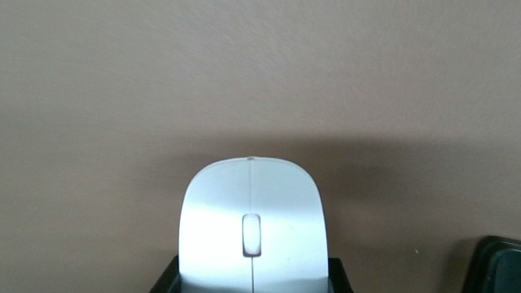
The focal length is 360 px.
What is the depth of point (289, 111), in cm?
17.6
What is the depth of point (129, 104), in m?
0.177
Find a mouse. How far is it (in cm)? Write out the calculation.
Location: (252, 247)
Edge pixels: (179, 258), (327, 256)
Size in the image = sqrt((327 - 179)**2 + (258 - 256)**2) = 148 px
Actual size ~ 5.7 cm
Depth = focal length * actual size / size in the image = 360 * 5.7 / 148 = 13.9 cm
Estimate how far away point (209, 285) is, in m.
0.136
